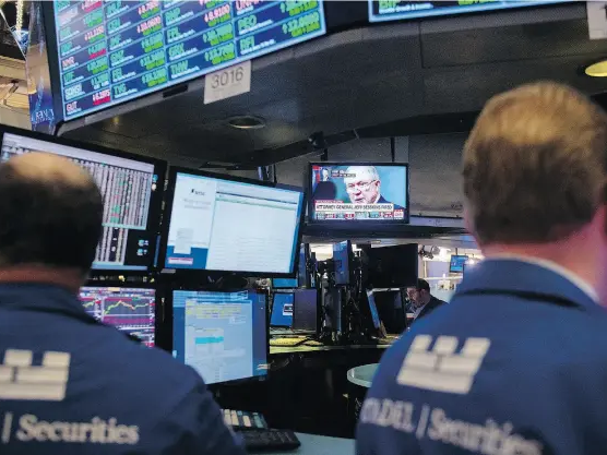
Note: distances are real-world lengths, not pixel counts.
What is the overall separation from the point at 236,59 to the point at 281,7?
0.84 ft

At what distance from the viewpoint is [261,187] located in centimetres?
203

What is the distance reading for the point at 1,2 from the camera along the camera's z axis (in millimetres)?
3421

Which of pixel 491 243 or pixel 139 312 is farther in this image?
pixel 139 312

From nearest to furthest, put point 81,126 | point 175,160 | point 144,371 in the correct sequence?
point 144,371
point 81,126
point 175,160

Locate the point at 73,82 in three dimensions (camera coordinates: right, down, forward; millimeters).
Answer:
(-1094, -691, 2749)

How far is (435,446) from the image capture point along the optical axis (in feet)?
2.23

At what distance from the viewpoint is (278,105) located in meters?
2.68

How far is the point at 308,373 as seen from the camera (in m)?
3.26

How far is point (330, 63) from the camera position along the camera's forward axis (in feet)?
7.13

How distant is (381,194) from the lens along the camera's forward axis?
5.07 metres

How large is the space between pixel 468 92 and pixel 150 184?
1.56 m

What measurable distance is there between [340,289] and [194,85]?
2.00m

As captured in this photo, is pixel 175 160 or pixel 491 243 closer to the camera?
pixel 491 243

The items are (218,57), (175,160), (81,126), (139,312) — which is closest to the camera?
(139,312)

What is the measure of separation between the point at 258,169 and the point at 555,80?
178cm

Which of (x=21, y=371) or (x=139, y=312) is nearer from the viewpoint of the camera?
(x=21, y=371)

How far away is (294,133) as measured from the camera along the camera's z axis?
316 cm

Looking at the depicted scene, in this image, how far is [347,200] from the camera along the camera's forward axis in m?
5.14

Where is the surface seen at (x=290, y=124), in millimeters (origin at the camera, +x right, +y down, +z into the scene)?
(-65, -528, 2995)

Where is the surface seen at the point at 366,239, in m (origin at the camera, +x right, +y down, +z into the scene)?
(0.98, 0.19, 9.15)

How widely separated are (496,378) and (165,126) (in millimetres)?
2539

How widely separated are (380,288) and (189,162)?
1.70 metres
